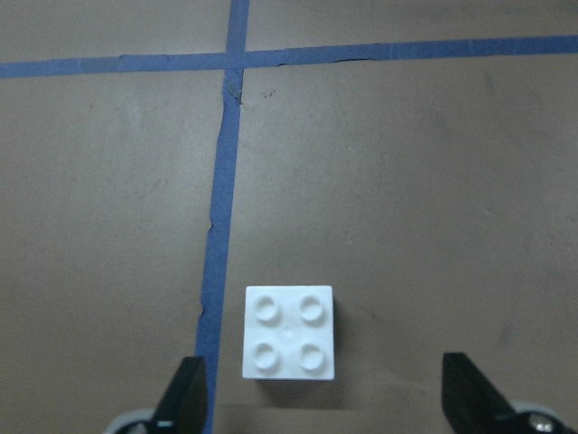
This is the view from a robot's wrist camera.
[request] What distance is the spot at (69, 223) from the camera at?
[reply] 193 mm
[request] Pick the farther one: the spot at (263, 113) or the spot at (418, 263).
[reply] the spot at (263, 113)
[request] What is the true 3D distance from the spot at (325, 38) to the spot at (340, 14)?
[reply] 16 mm
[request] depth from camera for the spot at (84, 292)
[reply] 182 mm
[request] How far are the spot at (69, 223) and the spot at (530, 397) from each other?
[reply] 202 mm
